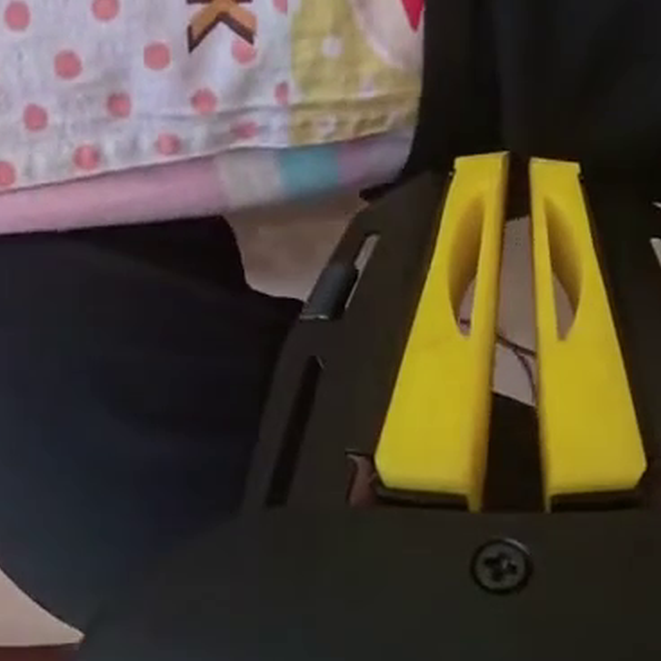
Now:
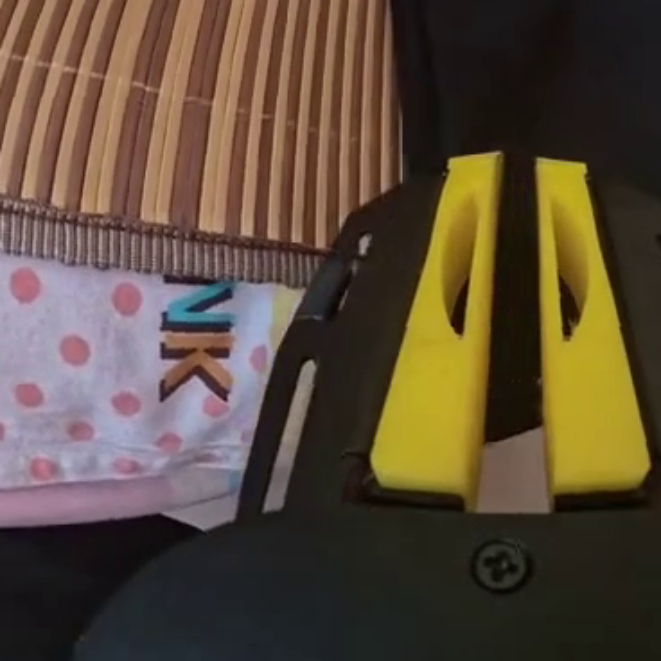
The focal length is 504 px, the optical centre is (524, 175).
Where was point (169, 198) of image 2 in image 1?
out of view
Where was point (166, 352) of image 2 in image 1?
out of view
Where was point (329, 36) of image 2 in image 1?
out of view
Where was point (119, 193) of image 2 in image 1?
out of view
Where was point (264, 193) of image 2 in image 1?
out of view
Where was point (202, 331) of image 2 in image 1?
out of view
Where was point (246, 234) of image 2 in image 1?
out of view
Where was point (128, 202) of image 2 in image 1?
out of view
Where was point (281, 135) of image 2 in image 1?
out of view
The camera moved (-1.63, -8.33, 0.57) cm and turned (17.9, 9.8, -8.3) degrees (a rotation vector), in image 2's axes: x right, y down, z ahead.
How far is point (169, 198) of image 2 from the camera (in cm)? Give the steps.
Same point in image 1: out of view, so can't triangulate
Estimated depth ~ 12.3 cm
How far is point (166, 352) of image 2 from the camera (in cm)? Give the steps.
Same point in image 1: out of view, so can't triangulate
Estimated depth ~ 12.1 cm
